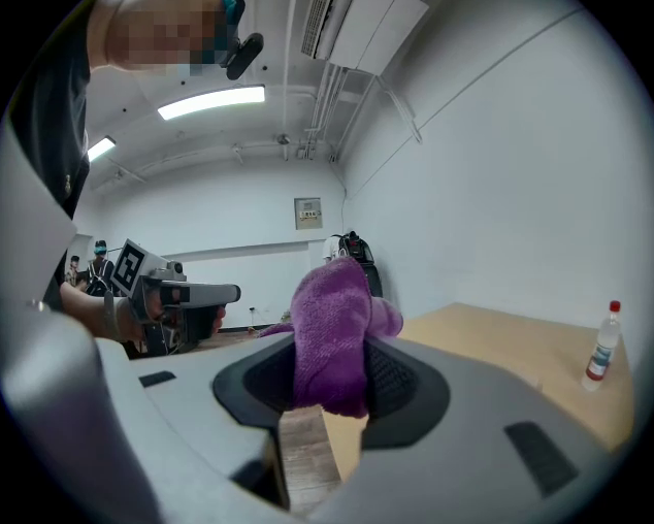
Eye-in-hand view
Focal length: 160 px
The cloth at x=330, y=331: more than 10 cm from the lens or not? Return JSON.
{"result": false}
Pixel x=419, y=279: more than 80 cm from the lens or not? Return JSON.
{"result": true}
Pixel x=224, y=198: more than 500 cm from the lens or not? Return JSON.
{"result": false}
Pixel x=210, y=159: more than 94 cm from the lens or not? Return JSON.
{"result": true}
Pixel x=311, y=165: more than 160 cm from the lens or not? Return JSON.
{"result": true}
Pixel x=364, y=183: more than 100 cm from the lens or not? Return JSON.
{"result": true}
